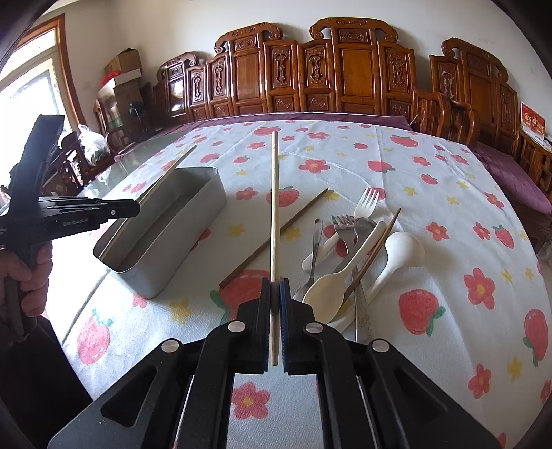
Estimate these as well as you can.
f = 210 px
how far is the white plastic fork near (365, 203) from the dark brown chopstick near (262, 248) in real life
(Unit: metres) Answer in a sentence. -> It's about 0.150 m.
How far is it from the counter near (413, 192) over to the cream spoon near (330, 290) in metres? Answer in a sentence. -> The distance is about 0.234 m.
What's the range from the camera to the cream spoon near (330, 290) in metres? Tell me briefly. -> Looks like 0.175 m.
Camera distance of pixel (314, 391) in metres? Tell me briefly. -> Maybe 0.131 m.
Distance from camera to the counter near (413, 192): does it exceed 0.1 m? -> Yes.
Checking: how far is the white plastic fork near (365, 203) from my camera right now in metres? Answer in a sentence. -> It's about 0.267 m away.
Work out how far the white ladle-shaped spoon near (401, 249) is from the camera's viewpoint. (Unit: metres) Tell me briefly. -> Around 0.188 m.
